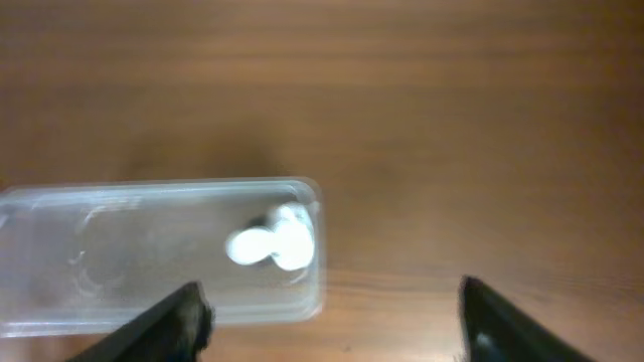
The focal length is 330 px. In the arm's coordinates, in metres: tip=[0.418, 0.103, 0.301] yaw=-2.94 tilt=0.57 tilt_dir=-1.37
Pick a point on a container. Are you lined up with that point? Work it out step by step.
Container: at (106, 244)
Where the gripper would land: (321, 243)
Error right in the picture ~ -0.269 m
Error up in the picture ~ -0.003 m
Picture right, in the arm's axes = (cos(yaw), sin(yaw)) = (cos(-2.94), sin(-2.94)) = (-0.980, -0.200)
Picture up, in the arm's axes = (-sin(yaw), cos(yaw)) = (0.200, -0.980)
Move = error right * picture right + error up * picture up = -0.269 * (-0.980, -0.200) + (-0.003) * (0.200, -0.980) = (0.263, 0.057) m
Target = tip + move = (0.418, 0.103) + (0.263, 0.057) = (0.681, 0.160) m
Length of the move = sqrt(0.263**2 + 0.057**2) = 0.269 m
Lined up (within 0.02 m)? 0.269 >= 0.02, so no
